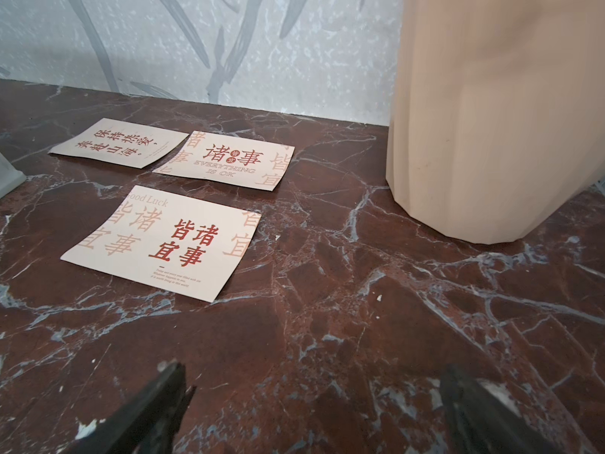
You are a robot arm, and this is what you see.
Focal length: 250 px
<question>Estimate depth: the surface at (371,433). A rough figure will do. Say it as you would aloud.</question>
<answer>fourteen centimetres</answer>
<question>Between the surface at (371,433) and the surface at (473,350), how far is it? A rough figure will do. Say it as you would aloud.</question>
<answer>nine centimetres</answer>
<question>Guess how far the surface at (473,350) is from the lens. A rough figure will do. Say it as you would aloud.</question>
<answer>seventeen centimetres</answer>
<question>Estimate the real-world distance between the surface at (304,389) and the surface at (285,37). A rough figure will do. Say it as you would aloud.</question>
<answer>forty-two centimetres</answer>
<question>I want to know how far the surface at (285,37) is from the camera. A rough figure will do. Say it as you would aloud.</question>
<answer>thirty-eight centimetres</answer>
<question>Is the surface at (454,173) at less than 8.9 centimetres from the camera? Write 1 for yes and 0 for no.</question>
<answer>0</answer>
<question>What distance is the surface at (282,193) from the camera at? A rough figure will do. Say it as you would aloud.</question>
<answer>twenty-eight centimetres</answer>
